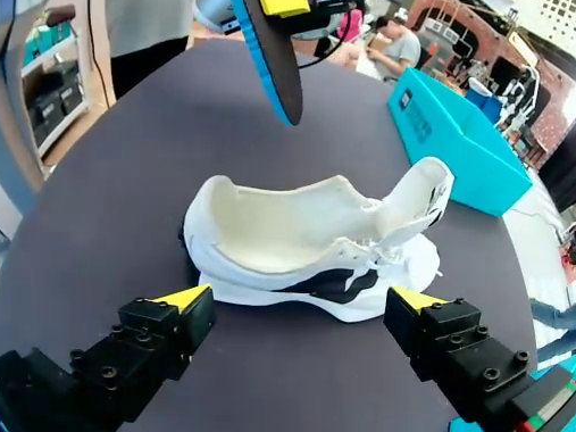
| farther of pixel column 251, row 171 and the shoe at pixel column 308, row 241 | Pixel column 251, row 171 |
| camera-to-pixel column 464, row 249 distance | 13.6in |
| pixel column 208, row 67 farther than pixel column 149, row 117 by | 6.0in |
| distance from pixel column 464, row 249 to the shoe at pixel column 308, row 241 | 12.8in |
| distance from camera to pixel column 401, row 389 | 7.8in |
| pixel column 169, row 94 camera range | 16.1in |
| pixel column 340, row 360 z-depth | 8.4in |
| distance pixel column 149, row 117 to pixel column 401, row 389 | 22.1in |
